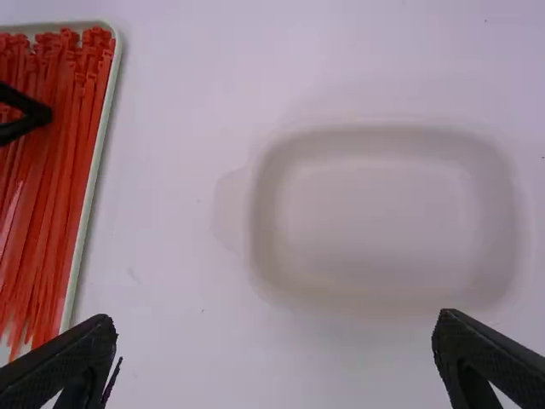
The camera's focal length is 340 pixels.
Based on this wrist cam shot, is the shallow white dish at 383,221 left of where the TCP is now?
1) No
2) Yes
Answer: 1
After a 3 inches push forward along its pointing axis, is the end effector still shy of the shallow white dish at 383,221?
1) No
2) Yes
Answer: 2
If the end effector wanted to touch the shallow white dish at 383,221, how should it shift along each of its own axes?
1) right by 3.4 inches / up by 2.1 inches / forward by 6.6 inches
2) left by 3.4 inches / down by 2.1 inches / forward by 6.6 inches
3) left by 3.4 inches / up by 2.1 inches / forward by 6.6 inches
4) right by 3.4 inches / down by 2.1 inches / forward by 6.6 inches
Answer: 4
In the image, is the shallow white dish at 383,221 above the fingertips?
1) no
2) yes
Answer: 2
